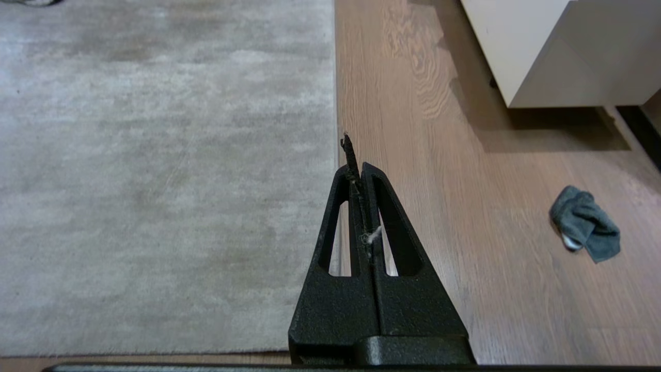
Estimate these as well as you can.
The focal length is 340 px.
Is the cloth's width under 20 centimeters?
Yes.
